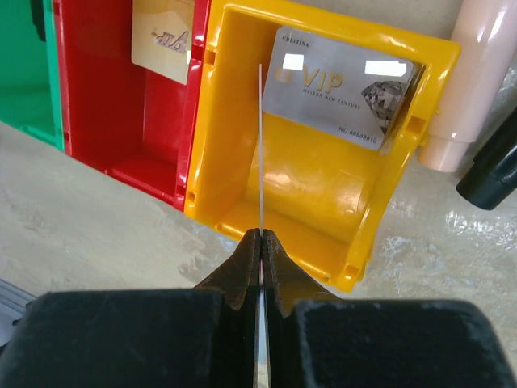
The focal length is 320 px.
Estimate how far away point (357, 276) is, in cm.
18.6
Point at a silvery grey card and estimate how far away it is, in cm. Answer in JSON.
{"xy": [333, 86], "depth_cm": 19.8}
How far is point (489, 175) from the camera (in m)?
0.181
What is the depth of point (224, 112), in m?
0.198
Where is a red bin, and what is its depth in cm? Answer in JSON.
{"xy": [130, 116], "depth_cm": 29.0}
